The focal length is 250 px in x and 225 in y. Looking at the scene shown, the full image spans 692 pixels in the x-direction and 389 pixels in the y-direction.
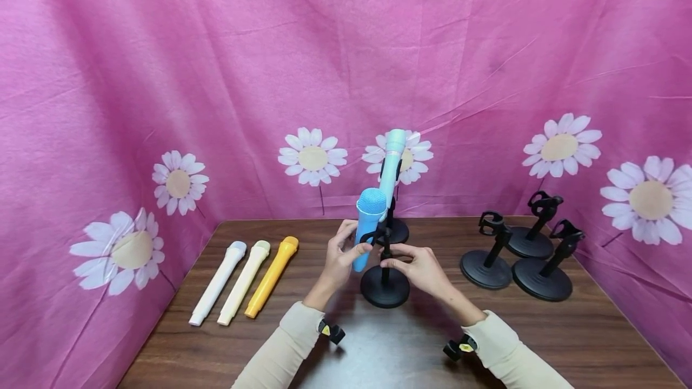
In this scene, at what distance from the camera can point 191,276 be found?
0.663 m

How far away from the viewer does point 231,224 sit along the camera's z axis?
813 millimetres

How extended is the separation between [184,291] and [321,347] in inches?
14.83

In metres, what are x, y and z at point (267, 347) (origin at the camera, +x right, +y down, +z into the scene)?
(-0.122, 0.282, 0.414)

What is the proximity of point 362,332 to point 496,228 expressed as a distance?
0.362 m

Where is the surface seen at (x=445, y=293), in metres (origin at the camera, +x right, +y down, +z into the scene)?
(0.179, 0.188, 0.426)

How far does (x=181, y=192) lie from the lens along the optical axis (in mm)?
646

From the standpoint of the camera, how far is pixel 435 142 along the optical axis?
0.630 meters

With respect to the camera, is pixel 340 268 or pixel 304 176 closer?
pixel 340 268

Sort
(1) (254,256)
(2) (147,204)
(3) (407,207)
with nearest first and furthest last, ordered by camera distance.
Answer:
(2) (147,204), (1) (254,256), (3) (407,207)

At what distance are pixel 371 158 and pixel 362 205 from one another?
316mm

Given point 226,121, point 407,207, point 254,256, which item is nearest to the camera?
point 226,121

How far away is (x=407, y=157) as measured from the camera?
2.172 ft

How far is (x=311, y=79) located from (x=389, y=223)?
17.74 inches

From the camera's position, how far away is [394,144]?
21.72 inches

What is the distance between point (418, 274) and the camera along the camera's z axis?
1.470ft

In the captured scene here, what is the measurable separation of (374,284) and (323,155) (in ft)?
1.254

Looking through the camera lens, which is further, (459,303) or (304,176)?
(304,176)

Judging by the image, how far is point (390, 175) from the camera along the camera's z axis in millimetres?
543

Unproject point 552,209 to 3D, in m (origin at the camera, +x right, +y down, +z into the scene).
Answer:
(0.483, 0.037, 0.568)

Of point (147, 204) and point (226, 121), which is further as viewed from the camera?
point (226, 121)

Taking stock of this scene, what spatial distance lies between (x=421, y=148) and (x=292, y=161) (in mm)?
344

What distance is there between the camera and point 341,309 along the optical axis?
1.847 ft
